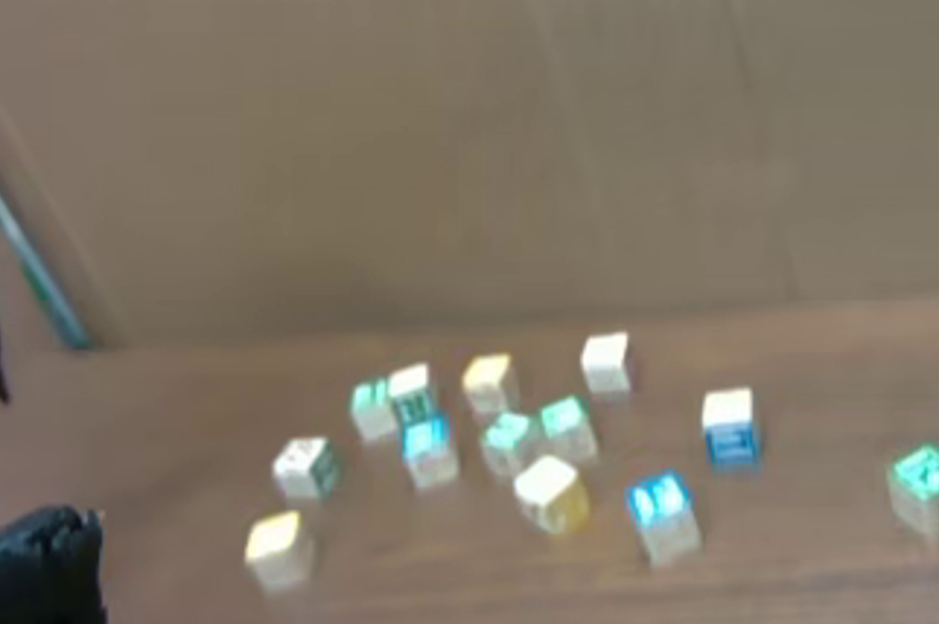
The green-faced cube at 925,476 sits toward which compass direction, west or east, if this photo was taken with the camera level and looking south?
west

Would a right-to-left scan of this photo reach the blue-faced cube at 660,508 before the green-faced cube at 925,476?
no

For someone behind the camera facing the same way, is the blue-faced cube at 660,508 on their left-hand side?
no

